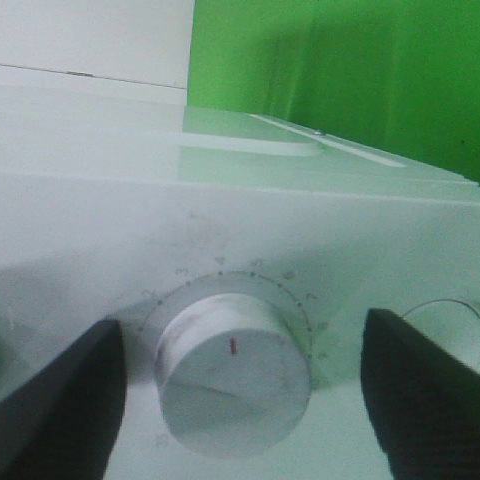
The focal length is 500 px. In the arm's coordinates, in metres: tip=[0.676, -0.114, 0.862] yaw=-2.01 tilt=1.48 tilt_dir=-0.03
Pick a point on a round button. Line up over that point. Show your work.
Round button: pixel (451, 331)
Going straight down, the gripper lands at: (232, 351)
Gap right in the image ≈ -0.003 m
Gap up in the image ≈ 0.018 m
Image right, in the arm's axes = (cos(yaw), sin(yaw)) = (cos(-2.01), sin(-2.01)) = (-0.425, -0.905)
Image up, in the arm's axes = (-sin(yaw), cos(yaw)) = (0.905, -0.425)
Move = gap right × image right + gap up × image up = -0.003 × (-0.425, -0.905) + 0.018 × (0.905, -0.425) = (0.018, -0.005) m
Target = tip + move = (0.676, -0.114) + (0.018, -0.005) = (0.694, -0.119) m
Length of the move = √(0.018² + (-0.005)²) = 0.019 m
Lined up already (within 0.02 m)? 0.019 < 0.02, so yes
